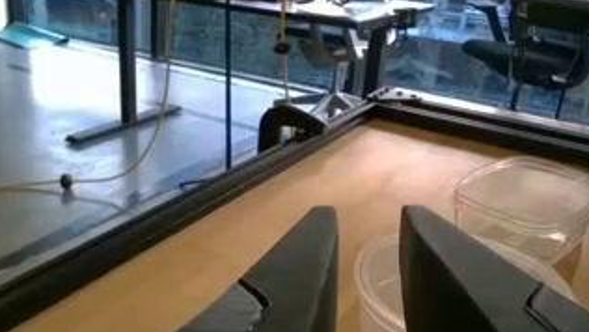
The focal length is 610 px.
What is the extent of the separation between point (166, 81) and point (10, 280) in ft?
10.894

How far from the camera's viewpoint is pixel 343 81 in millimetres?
2999

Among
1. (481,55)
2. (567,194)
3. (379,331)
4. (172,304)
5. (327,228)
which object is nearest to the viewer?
(327,228)

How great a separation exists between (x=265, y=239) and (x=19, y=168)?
242.7 cm

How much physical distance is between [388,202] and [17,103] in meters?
3.302

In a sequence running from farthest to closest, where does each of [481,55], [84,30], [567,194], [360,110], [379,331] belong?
1. [84,30]
2. [481,55]
3. [360,110]
4. [567,194]
5. [379,331]

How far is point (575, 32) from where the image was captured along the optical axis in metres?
1.156

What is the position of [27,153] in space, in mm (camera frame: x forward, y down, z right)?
(2780, -58, -1236)

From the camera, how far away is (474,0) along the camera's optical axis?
3100mm

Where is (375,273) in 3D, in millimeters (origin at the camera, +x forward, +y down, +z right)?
(315, 55, 42)

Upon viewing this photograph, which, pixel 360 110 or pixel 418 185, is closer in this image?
pixel 418 185

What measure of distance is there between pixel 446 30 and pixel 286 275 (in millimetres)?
3375

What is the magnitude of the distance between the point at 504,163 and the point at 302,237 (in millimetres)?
617

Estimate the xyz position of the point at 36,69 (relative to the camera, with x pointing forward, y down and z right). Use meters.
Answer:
(4.089, -0.659, -1.769)

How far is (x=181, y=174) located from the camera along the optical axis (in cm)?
270.0

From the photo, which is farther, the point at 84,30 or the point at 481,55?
the point at 84,30

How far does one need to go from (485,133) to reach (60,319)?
1.827ft

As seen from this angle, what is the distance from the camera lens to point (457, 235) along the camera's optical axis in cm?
9.1

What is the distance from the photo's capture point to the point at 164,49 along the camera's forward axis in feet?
11.821

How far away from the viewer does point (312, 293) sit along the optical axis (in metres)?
0.073

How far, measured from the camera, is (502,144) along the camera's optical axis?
0.748 metres

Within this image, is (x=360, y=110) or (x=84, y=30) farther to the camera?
(x=84, y=30)

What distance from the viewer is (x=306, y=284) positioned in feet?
0.245
